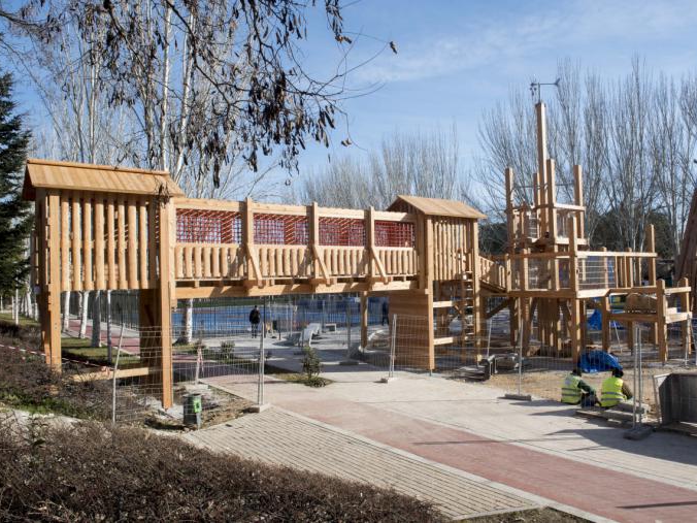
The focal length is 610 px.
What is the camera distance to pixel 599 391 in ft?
46.6

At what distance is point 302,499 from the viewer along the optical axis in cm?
449

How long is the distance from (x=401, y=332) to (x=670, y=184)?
65.0 ft

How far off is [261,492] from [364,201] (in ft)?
143

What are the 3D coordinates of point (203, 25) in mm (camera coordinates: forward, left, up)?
(6680, 1571, 2562)

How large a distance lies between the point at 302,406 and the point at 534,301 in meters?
12.4

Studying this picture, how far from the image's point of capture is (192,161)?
2074cm

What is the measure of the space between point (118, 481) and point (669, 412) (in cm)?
973

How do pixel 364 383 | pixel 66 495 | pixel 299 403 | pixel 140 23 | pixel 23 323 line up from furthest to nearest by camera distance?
pixel 23 323 > pixel 364 383 > pixel 299 403 > pixel 140 23 > pixel 66 495

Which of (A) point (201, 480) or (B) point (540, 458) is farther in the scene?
(B) point (540, 458)

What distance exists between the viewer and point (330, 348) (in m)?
23.4

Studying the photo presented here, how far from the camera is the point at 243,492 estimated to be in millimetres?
4547

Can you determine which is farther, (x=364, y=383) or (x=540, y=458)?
(x=364, y=383)

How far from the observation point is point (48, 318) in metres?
11.3

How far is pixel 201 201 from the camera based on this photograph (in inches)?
525

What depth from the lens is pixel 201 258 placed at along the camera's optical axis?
13.4m

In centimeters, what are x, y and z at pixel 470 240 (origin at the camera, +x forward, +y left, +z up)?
(1973, -393, 66)

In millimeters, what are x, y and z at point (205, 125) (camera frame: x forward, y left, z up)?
(6802, 1577, 1503)

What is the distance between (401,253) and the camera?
1753 centimetres

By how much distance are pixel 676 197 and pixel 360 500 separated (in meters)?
31.8

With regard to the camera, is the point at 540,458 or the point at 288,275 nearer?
the point at 540,458

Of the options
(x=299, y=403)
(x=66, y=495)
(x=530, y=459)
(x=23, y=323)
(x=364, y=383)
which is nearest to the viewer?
(x=66, y=495)

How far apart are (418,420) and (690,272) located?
62.4 ft
